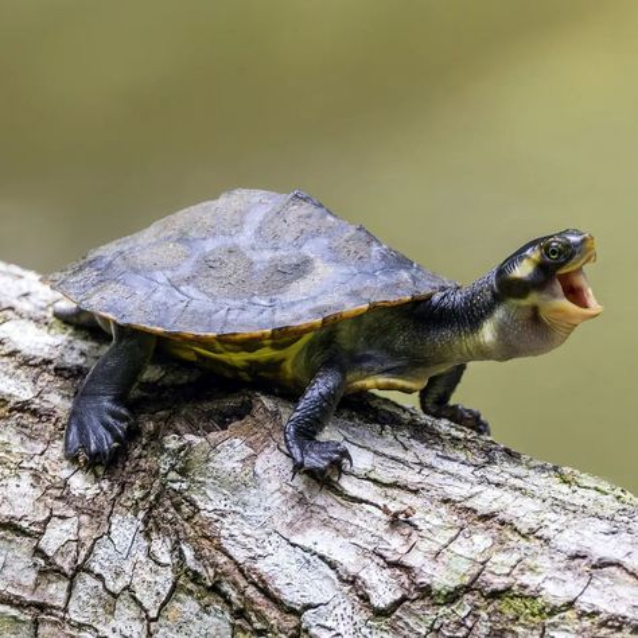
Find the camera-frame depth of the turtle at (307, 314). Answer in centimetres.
49.6 centimetres.
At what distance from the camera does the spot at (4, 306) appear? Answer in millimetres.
597 millimetres.
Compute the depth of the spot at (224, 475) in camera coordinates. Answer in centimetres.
47.1 centimetres.
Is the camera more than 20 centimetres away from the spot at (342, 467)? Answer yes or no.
Yes.
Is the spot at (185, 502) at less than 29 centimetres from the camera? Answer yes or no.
No.
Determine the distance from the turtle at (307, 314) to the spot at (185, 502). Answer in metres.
0.092 metres.
